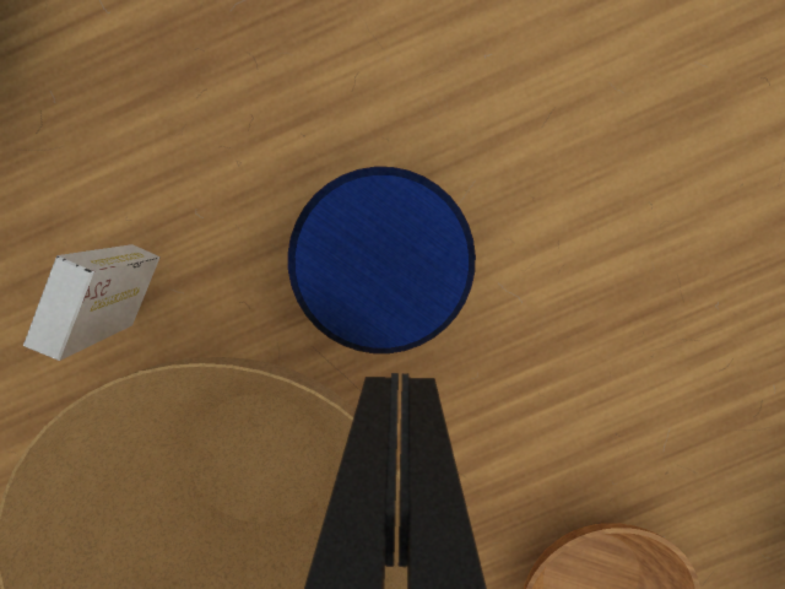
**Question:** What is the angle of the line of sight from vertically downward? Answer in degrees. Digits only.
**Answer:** 10

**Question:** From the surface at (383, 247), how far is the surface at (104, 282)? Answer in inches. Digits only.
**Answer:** 4.5

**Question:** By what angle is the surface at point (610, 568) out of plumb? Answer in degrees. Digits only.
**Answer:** 90

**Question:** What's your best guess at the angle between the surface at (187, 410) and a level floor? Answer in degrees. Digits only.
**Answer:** 50

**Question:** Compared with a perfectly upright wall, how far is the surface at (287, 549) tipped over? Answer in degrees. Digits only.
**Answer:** 39

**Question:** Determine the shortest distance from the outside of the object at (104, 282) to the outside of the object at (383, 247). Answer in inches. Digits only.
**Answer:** 2.7

